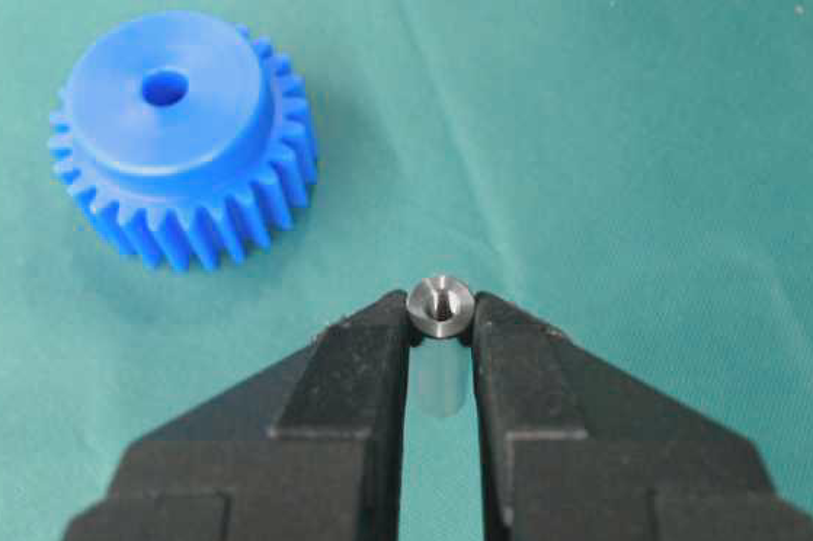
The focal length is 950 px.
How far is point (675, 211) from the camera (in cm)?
30.7
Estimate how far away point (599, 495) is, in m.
0.085
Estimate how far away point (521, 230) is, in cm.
30.5
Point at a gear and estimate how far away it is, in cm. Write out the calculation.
Location: (181, 146)
Opposite edges: (112, 32), (265, 246)
Span in pixels = √((265 − 112)² + (246 − 32)²) = 263 px
True span ≈ 8.0 cm
Distance from the camera = focal length × true span / span in pixels = 950 × 8.0 / 263 = 28.9 cm
